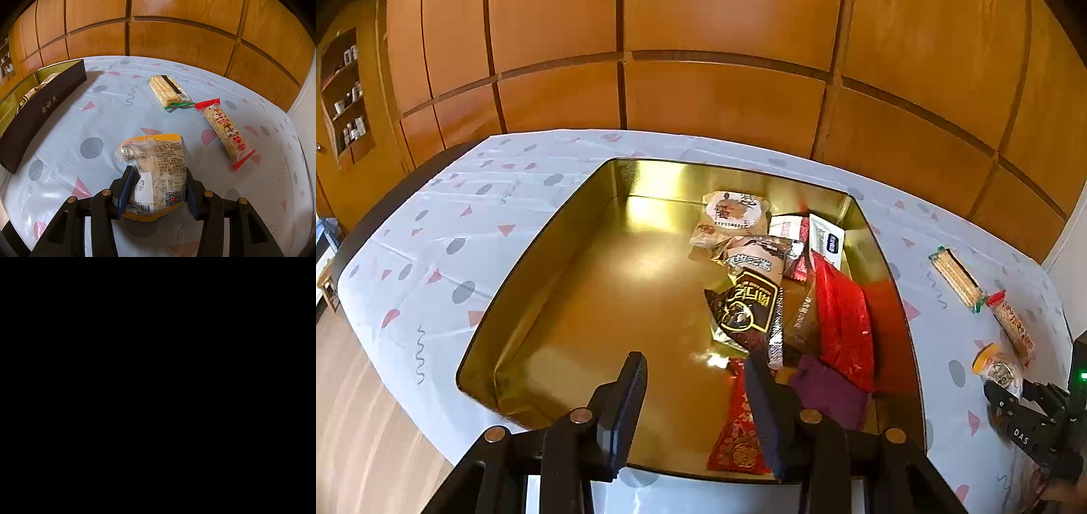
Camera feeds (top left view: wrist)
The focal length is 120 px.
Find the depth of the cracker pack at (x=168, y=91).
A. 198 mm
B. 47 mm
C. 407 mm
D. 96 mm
A. 198 mm
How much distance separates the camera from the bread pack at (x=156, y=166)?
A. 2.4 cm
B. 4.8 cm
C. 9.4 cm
C. 9.4 cm
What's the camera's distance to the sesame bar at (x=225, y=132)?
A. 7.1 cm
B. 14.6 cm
B. 14.6 cm
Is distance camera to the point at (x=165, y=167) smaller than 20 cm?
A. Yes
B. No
A. Yes
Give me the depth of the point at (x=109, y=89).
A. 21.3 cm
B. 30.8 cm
A. 21.3 cm
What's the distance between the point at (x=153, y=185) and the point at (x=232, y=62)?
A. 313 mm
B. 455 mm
B. 455 mm
